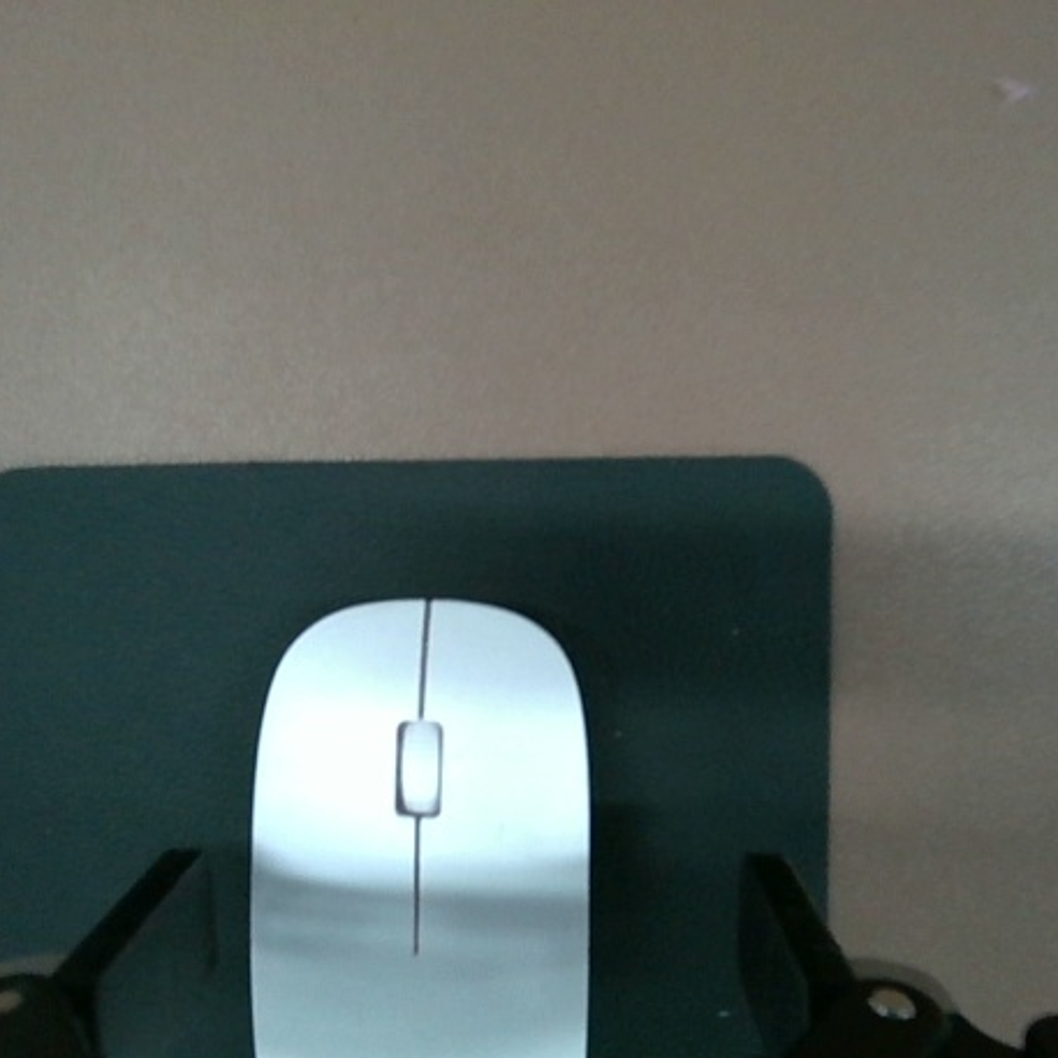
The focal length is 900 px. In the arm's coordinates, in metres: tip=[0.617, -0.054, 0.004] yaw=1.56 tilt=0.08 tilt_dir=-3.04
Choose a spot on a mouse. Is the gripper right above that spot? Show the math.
Mouse: at (420, 774)
Where the gripper would land: (476, 904)
Gap right in the image ≈ -0.008 m
Gap up in the image ≈ 0.027 m
Image right, in the arm's axes = (cos(yaw), sin(yaw)) = (cos(1.56), sin(1.56)) = (0.011, 1.000)
Image up, in the arm's axes = (-sin(yaw), cos(yaw)) = (-1.000, 0.011)
Move = gap right × image right + gap up × image up = -0.008 × (0.011, 1.000) + 0.027 × (-1.000, 0.011) = (-0.027, -0.008) m
New position = tip + move = (0.617, -0.054) + (-0.027, -0.008) = (0.590, -0.062) m
Distance to move = √((-0.027)² + (-0.008)²) = 0.028 m
Lined up (within 0.02 m)? 0.028 ≥ 0.02, so no
